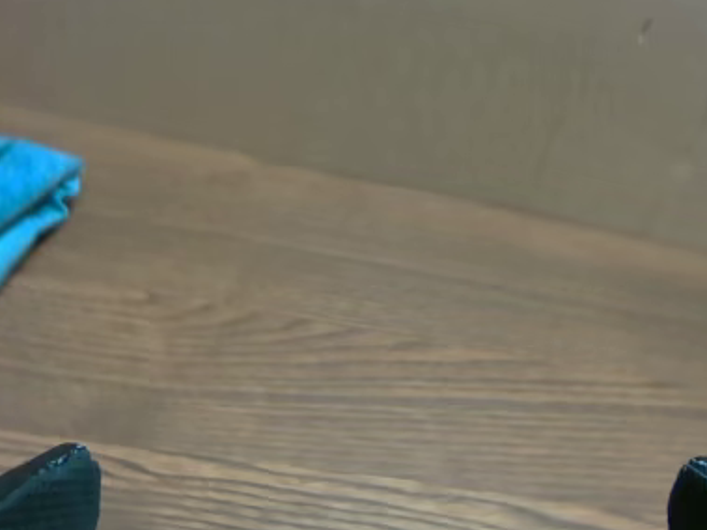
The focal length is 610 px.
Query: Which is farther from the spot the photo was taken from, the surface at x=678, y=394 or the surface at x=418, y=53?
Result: surface at x=418, y=53
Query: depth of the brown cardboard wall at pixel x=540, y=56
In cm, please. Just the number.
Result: 56.3
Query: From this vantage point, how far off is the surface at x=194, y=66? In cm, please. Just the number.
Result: 56.8
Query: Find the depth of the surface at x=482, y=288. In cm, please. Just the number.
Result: 48.6
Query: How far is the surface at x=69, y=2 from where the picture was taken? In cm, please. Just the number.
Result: 54.1
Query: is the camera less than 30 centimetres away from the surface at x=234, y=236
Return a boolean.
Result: False
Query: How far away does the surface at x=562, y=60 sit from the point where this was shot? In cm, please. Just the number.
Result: 56.5
